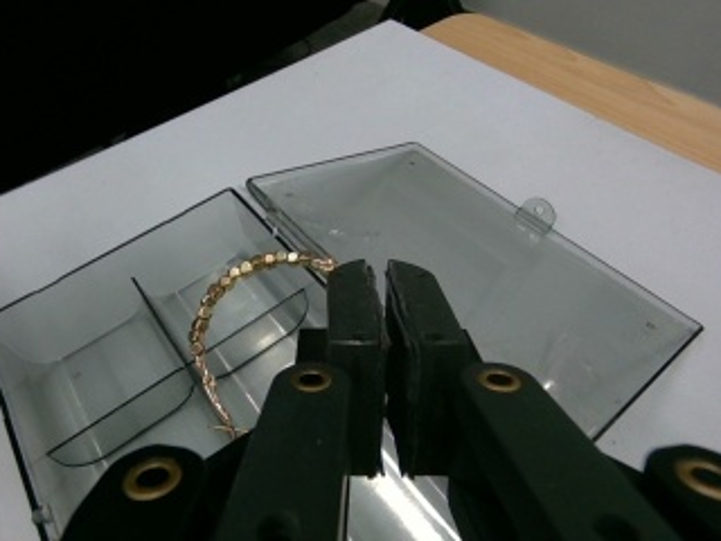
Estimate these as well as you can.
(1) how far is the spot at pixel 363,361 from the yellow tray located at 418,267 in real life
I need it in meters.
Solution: I can't find the yellow tray in this picture.
